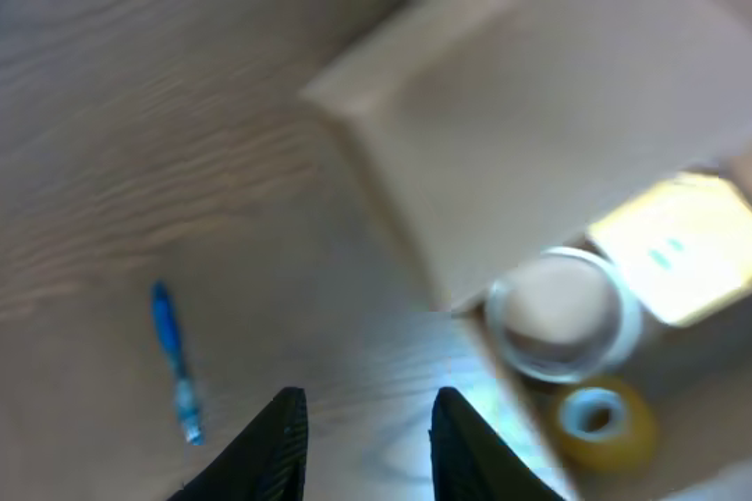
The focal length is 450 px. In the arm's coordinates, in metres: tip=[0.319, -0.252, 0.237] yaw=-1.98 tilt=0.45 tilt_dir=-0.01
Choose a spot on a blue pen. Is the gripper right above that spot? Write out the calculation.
Blue pen: pixel (162, 306)
Spot straight below the gripper: (424, 283)
Gap right in the picture ≈ -0.215 m
Gap up in the picture ≈ -0.028 m
Picture right, in the arm's axes = (cos(yaw), sin(yaw)) = (cos(-1.98), sin(-1.98)) = (-0.398, -0.917)
Picture up, in the arm's axes = (-sin(yaw), cos(yaw)) = (0.917, -0.398)
Move = gap right × picture right + gap up × picture up = -0.215 × (-0.398, -0.917) + (-0.028) × (0.917, -0.398) = (0.060, 0.208) m
Goal = tip + move = (0.319, -0.252) + (0.060, 0.208) = (0.379, -0.044) m
Length of the move = √(0.060² + 0.208²) = 0.216 m
Lined up (within 0.02 m)? 0.216 ≥ 0.02, so no
